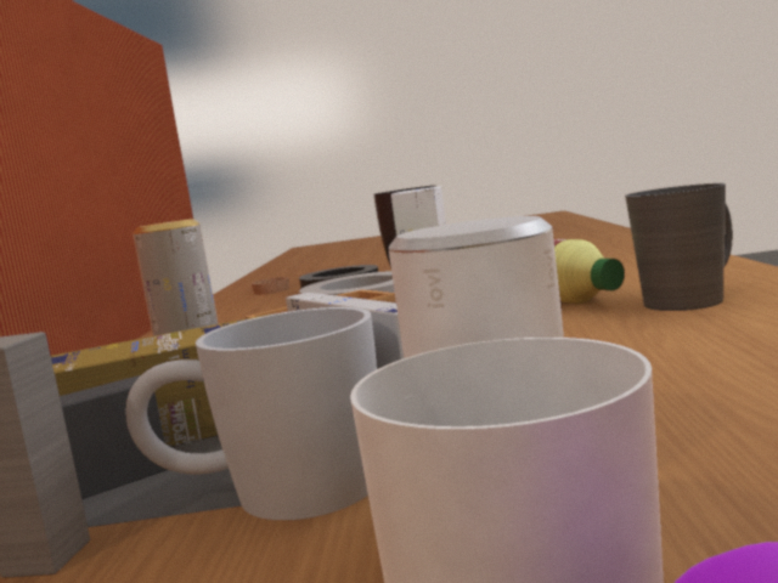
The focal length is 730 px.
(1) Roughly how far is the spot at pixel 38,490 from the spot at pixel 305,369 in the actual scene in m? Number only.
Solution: 0.12
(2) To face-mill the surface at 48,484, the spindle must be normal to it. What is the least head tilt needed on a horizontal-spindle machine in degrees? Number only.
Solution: 0
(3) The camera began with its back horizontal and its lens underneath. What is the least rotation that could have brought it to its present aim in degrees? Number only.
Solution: 81
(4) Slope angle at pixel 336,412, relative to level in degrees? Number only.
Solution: 85
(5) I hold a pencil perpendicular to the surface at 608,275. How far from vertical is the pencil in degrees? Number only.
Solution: 90
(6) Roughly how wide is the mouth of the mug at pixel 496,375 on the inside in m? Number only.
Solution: 0.08
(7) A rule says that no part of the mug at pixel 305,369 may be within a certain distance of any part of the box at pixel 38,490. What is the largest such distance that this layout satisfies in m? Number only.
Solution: 0.03
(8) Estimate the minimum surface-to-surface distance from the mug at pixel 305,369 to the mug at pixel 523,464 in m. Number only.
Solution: 0.05
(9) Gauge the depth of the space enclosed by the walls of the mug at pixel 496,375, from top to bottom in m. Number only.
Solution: 0.08
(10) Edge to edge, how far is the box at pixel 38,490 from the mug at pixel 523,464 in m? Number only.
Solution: 0.14
